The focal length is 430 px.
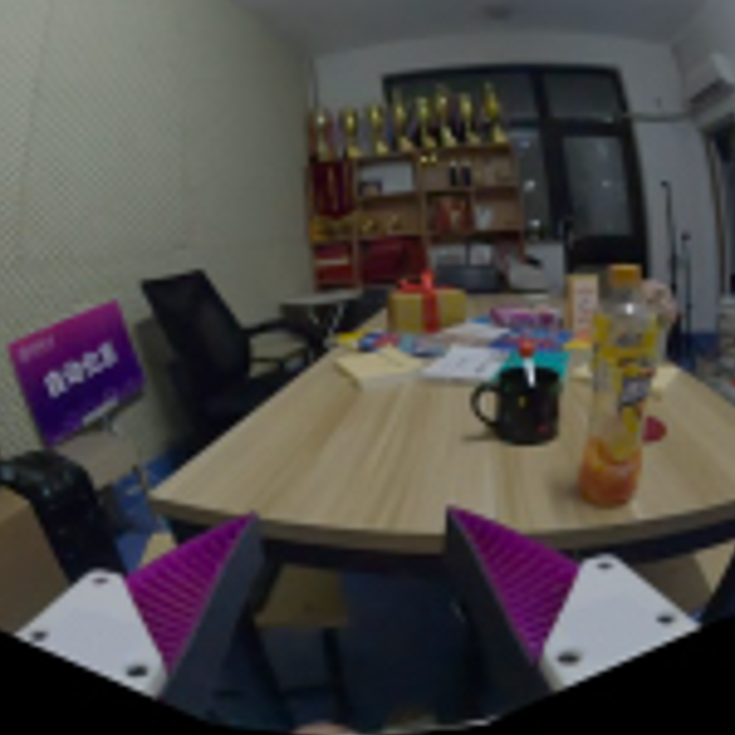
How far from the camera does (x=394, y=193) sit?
11.387ft

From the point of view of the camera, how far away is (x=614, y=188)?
3.16m

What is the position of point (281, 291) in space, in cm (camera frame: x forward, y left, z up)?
(322.4, 65.7, 58.3)

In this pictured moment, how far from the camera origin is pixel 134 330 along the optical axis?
5.852 feet

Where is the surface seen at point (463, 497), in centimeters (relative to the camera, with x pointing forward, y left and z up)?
(42.4, -10.0, -13.5)

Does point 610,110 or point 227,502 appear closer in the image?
point 227,502

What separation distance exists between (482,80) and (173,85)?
273.7 centimetres

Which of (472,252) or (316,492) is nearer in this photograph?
(316,492)

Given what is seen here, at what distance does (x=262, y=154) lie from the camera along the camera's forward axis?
109.20 inches

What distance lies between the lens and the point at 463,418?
0.62 m

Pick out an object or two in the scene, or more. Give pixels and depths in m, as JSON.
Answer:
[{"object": "black office chair", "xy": [203, 335], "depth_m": 1.846}, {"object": "orange label", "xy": [624, 355], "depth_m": 0.325}, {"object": "dark mug", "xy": [521, 399], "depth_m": 0.507}]

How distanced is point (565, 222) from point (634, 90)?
161.4cm

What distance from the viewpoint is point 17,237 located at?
108.9 centimetres

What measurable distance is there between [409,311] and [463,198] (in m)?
2.60

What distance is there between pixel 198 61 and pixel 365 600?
2.81 meters

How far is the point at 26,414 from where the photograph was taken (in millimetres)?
1179

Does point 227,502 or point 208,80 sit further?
point 208,80

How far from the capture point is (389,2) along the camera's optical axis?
7.913 ft
